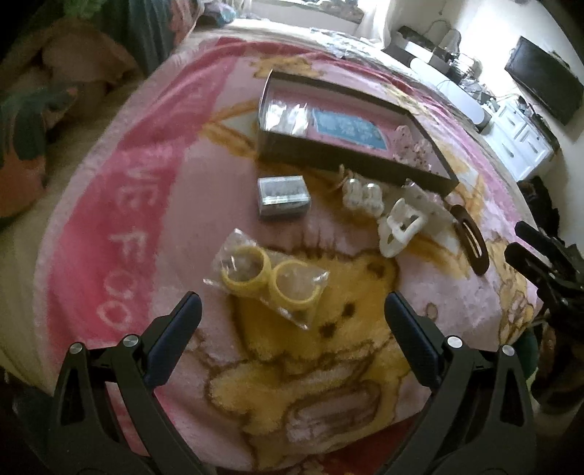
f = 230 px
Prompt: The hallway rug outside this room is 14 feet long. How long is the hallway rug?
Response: 14 feet

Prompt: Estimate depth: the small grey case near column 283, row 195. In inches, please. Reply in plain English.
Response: The picture puts the small grey case near column 283, row 195 at a depth of 7.5 inches.

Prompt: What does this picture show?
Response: A patterned red and yellow cloth covers a table holding an open dark box, a packet with two round orange items and several other small objects, with black gripper fingers at the edges.

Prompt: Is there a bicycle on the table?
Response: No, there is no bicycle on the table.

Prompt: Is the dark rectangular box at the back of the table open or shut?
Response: Open

